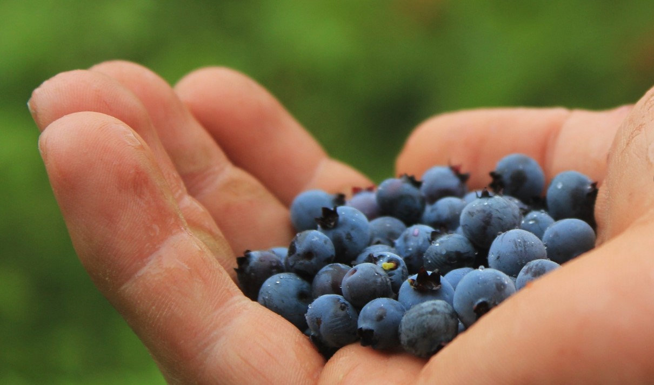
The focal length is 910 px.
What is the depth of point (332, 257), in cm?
16.6
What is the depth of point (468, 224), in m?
0.165
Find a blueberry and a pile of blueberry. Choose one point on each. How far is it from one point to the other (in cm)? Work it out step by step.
Blueberry: pixel (488, 219), depth ≈ 16.3 cm
Pile of blueberry: pixel (419, 253), depth ≈ 16.9 cm
Offset in the image plane ≈ 1.4 cm
Depth offset = 16.9 - 16.3 = 0.6 cm
Straight-line distance = √(offset in the image plane² + depth offset²) = √(1.4² + 0.6²) = 1.5 cm
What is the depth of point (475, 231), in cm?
16.4
